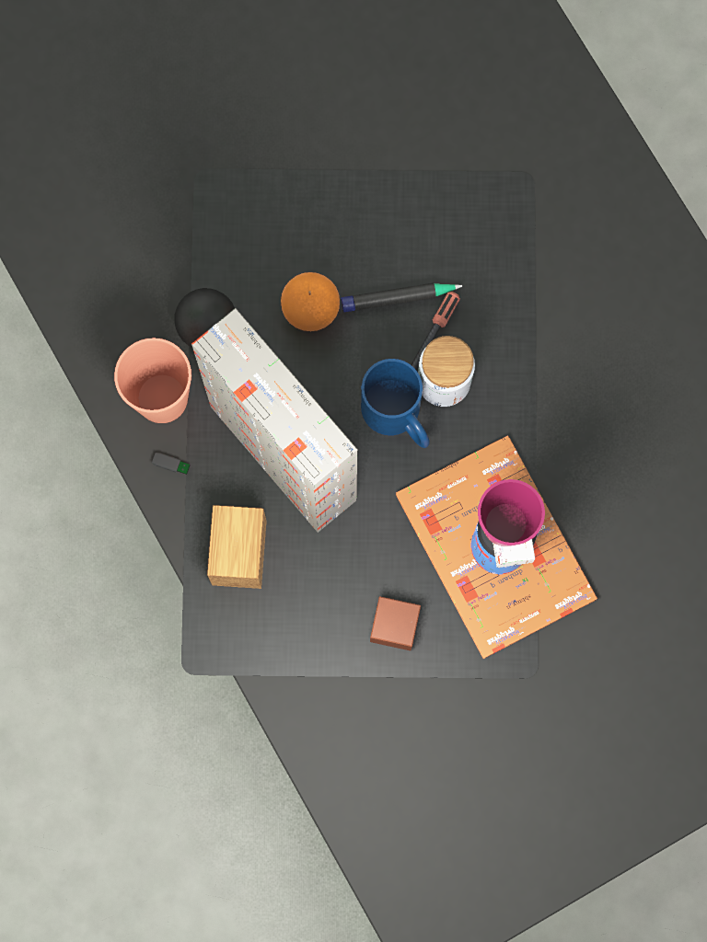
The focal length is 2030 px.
1. Looking at this photo, what's the depth of pixel (x=100, y=248)? Roughly is fine.
Approx. 2.4 metres
2. Under 5.1 metres from the camera, the block at (x=395, y=624)? Reply YES or NO.
YES
3. Tell me how far it is between the block at (x=395, y=624) and the cup at (x=154, y=379). Roughly is fine.
Approx. 0.4 metres
4. Judging from the image, how far is the ball at (x=200, y=313) from pixel (x=440, y=366)? Roughly is fine.
Approx. 0.3 metres
5. How far are pixel (x=285, y=376) and pixel (x=330, y=614) from each other? Roughly is fine.
Approx. 0.4 metres
